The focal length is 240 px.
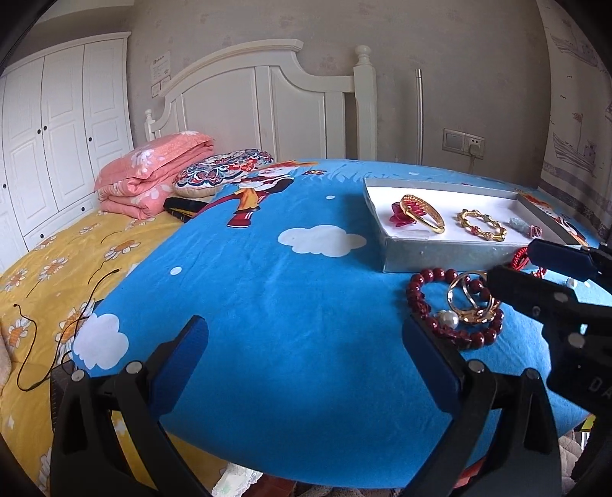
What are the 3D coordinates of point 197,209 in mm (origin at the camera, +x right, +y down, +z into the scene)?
(-317, -125, 639)

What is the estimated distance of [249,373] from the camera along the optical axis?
121mm

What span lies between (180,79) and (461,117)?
4.707 ft

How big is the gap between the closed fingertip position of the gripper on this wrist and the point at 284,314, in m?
0.033

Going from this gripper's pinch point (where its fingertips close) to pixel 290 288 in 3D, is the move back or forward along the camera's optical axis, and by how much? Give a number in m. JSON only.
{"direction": "forward", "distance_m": 0.052}

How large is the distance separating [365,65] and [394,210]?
2.449 feet

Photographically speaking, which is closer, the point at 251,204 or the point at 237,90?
the point at 251,204

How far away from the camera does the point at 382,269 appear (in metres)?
0.192

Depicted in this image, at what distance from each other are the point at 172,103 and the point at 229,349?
1582 mm

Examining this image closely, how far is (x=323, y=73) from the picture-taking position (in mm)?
764

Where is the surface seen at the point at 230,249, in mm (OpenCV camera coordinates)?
(-78, -2, 238)

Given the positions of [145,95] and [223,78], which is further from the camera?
[145,95]

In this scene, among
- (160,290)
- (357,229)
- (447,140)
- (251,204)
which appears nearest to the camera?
(160,290)

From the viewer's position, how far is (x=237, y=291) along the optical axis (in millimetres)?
182

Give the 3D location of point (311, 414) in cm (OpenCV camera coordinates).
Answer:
(0.3, 8.2, 9.9)

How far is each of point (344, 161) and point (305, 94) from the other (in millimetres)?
539

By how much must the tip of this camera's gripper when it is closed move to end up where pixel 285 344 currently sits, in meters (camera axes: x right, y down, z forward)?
(-0.012, 0.023, 0.008)

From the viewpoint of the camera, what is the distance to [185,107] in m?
1.068

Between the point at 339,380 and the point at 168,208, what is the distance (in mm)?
901

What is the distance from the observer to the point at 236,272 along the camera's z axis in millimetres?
203

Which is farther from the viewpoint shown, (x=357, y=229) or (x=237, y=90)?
(x=237, y=90)

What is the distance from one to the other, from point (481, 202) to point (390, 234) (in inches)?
8.16

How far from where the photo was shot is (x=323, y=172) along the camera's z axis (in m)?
0.450

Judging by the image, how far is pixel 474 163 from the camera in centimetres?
69.5

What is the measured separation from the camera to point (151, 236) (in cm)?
66.9

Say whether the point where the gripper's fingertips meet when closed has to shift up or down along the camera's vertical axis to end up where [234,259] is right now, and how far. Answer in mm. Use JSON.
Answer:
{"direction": "up", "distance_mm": 28}

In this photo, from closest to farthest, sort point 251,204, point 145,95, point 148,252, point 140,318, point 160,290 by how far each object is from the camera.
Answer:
point 140,318, point 160,290, point 251,204, point 148,252, point 145,95
